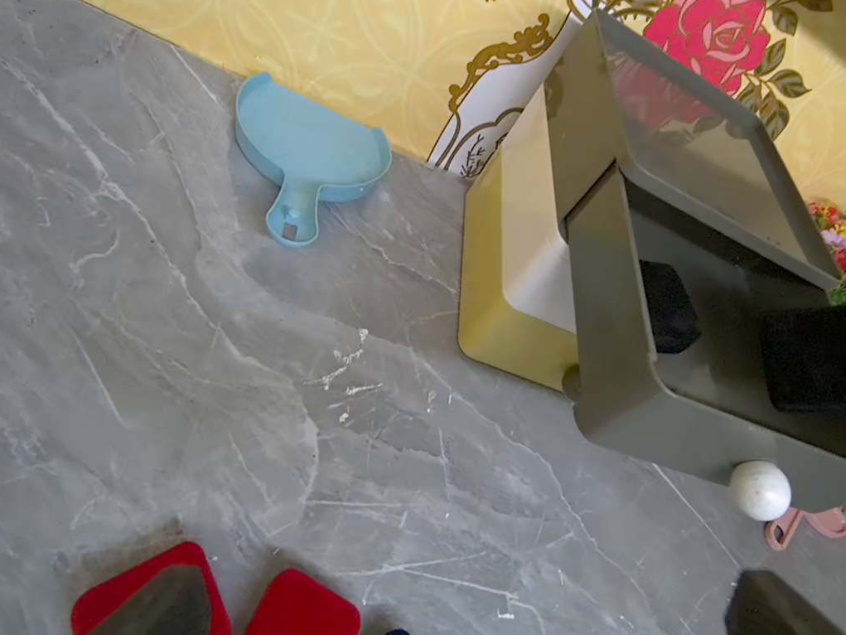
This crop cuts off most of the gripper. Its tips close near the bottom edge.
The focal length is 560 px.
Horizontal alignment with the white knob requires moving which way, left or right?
right
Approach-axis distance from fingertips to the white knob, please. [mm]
149
